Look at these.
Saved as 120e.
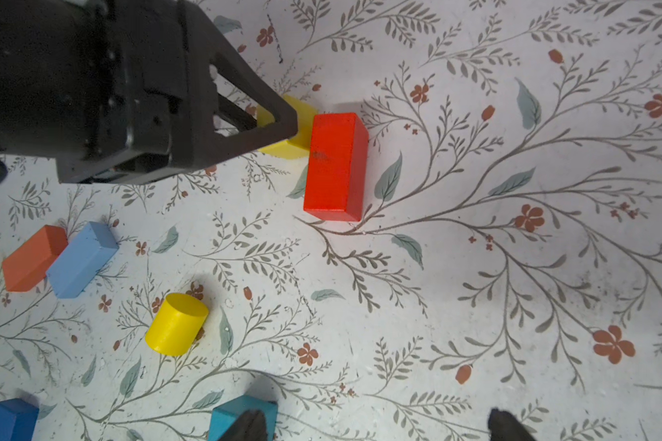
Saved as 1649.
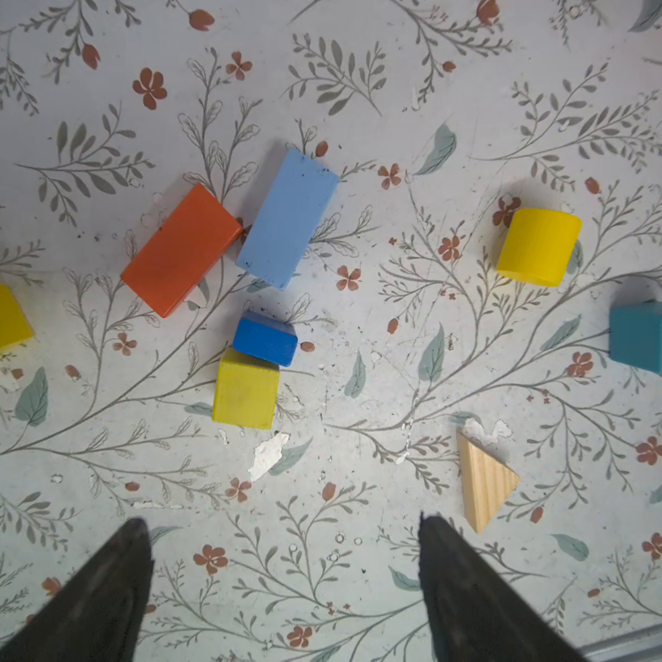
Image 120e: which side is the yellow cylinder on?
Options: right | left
left
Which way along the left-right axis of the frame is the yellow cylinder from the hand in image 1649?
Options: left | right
right
